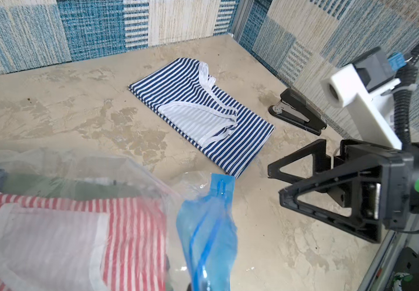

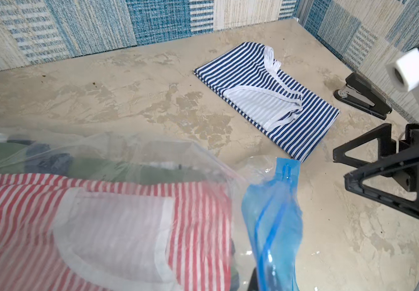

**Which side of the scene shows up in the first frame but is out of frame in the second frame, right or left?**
Right

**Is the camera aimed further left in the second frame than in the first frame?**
Yes

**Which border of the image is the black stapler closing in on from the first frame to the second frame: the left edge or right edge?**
Right edge

